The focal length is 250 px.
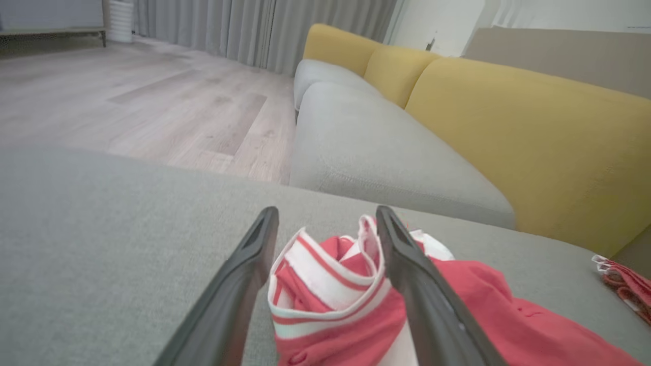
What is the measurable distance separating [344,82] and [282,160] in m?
0.710

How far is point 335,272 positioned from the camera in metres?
0.137

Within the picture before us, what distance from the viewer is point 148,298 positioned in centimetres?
16.6

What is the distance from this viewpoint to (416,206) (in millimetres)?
550

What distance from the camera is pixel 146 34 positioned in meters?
2.957

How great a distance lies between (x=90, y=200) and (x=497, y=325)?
1.182ft

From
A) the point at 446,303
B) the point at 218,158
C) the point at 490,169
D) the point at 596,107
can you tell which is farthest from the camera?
the point at 218,158

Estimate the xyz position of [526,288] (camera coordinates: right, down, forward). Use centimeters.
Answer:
(23.4, 11.0, 28.3)

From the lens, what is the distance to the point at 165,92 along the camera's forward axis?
5.116 feet

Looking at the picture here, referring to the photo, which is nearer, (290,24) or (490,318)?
(490,318)

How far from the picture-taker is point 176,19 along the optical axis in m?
2.911

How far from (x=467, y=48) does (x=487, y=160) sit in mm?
1156

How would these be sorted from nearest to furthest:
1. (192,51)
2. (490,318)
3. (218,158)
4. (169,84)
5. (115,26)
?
1. (490,318)
2. (218,158)
3. (169,84)
4. (115,26)
5. (192,51)

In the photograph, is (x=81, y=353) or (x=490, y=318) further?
(x=490, y=318)

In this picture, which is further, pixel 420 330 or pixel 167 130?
pixel 167 130

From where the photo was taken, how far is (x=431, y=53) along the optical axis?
4.918ft

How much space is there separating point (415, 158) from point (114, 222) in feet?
2.006

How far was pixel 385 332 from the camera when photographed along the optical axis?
128 millimetres

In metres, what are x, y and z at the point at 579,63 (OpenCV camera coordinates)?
(0.967, -0.501, 0.892)

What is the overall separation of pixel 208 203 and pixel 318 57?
2.697m

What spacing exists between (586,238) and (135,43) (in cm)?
366.8

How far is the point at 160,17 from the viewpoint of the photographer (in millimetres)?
2882

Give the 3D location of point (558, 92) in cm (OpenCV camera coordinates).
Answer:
(65.4, -28.9, 67.0)
